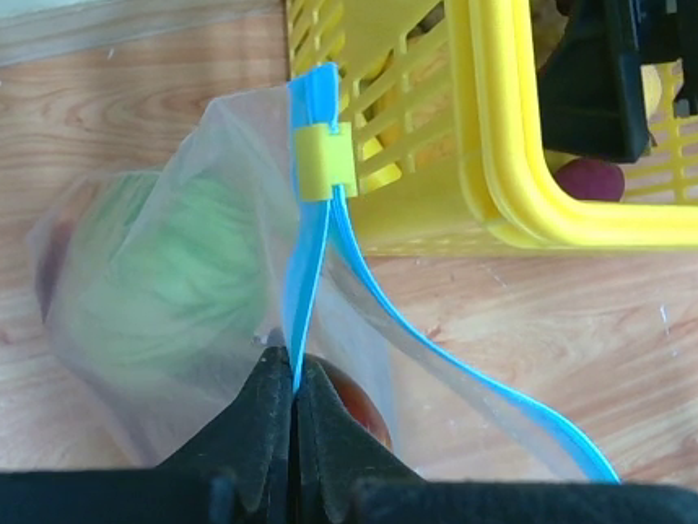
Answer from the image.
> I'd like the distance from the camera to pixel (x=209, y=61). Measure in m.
0.391m.
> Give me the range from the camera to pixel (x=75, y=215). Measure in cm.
33.4cm.
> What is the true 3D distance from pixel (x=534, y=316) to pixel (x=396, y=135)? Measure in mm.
261mm.
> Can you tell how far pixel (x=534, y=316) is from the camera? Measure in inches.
18.4in.
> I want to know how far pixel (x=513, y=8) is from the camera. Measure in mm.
172mm.
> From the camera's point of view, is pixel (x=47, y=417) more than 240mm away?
Yes.
